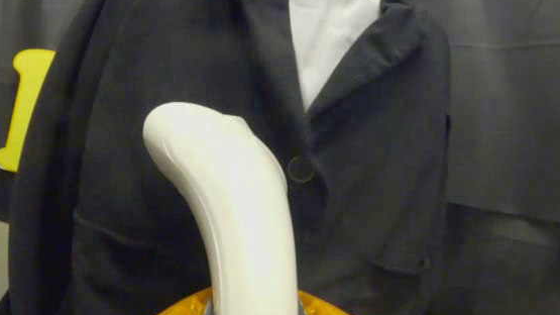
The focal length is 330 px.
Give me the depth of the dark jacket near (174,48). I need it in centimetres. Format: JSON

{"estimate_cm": 21.6}

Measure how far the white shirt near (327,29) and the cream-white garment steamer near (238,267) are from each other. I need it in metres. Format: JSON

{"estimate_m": 0.253}

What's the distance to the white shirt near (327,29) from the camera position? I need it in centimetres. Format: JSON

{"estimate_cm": 27.6}

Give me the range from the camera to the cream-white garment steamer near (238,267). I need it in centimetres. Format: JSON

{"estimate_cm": 10.7}

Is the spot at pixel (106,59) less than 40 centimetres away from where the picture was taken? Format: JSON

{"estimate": true}

